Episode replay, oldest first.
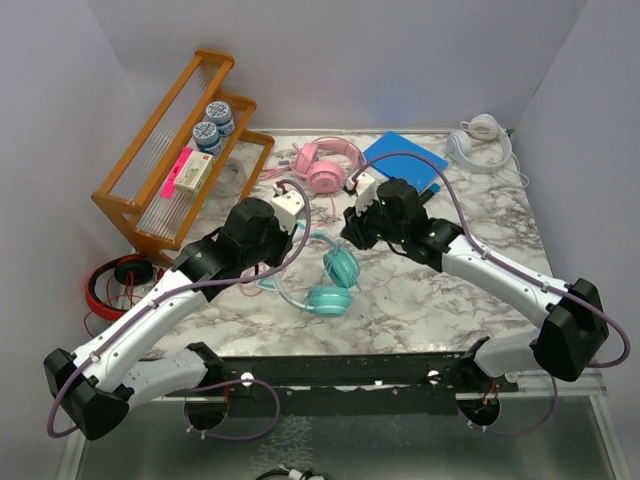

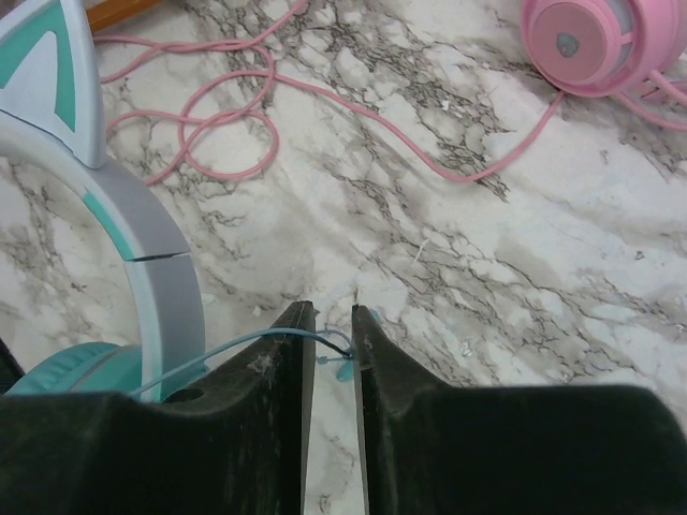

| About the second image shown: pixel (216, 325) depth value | 0.33 meters. |
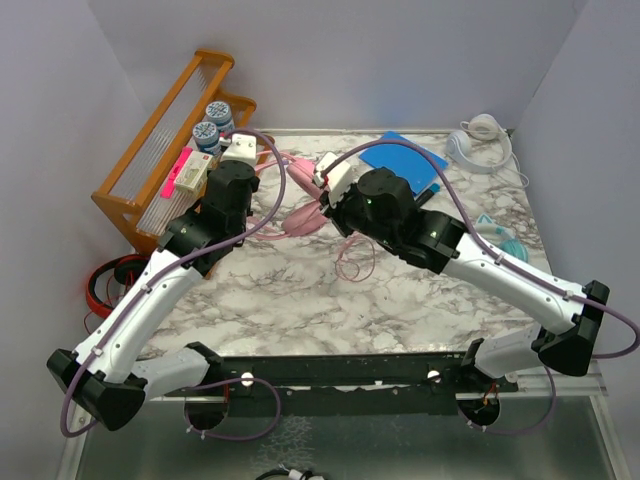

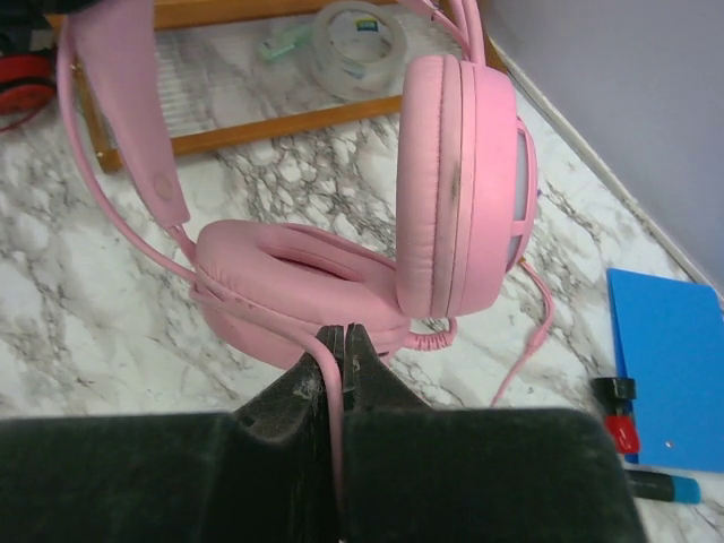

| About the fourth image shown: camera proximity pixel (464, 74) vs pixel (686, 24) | Pixel (464, 74). |
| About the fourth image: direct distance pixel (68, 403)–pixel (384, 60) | 0.47 meters. |
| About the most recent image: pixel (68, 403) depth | 0.39 meters. |
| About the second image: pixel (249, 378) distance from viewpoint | 0.08 meters. |
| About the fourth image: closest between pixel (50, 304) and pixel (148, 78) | Pixel (148, 78). |
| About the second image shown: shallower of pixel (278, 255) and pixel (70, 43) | Pixel (70, 43). |
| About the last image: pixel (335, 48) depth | 0.50 meters. |
